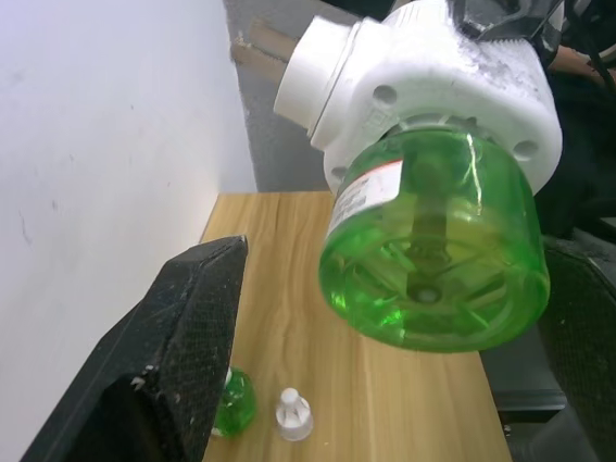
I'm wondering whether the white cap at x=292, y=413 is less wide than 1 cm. No.
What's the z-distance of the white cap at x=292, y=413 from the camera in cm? The white cap at x=292, y=413 sits about 31.9 cm away.
